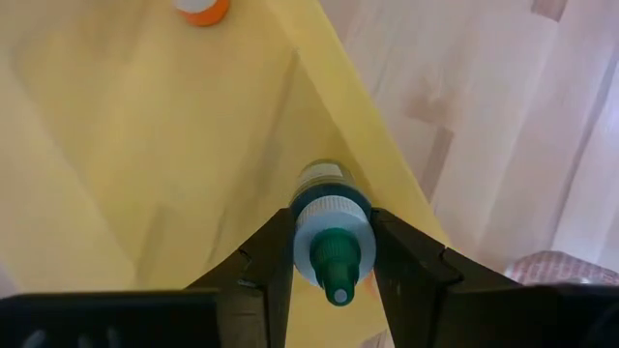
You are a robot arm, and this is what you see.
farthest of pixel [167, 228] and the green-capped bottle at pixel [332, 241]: pixel [167, 228]
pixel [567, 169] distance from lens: 22.1 centimetres
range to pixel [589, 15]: 21.7 centimetres
